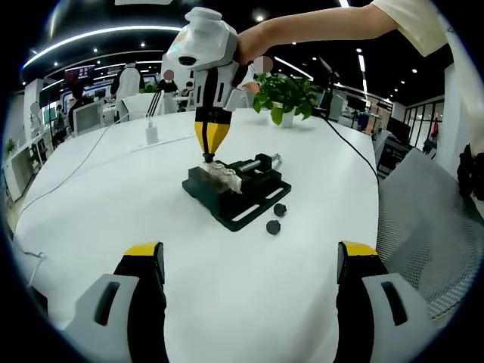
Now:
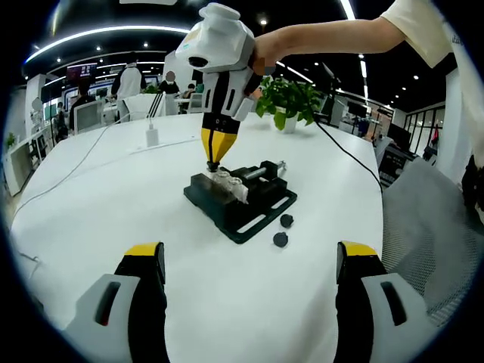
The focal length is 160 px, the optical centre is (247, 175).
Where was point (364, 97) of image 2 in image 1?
[364, 91]
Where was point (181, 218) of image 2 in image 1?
[179, 209]
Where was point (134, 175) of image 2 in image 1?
[135, 171]
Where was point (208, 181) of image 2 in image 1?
[204, 173]
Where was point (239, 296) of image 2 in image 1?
[232, 280]
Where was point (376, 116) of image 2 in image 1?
[376, 109]
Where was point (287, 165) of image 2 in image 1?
[282, 158]
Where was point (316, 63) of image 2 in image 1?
[314, 58]
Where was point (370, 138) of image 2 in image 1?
[369, 132]
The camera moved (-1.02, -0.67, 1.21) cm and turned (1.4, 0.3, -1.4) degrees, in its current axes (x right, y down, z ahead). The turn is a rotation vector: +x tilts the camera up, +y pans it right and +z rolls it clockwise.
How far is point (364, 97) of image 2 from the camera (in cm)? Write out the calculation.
Same point in image 1: (364, 91)
Lens distortion: too large to triangulate
Depth by eye: about 398.2 cm
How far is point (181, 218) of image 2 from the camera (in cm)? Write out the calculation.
Same point in image 1: (179, 209)
Lens distortion: too large to triangulate
Depth by eye: about 20.1 cm
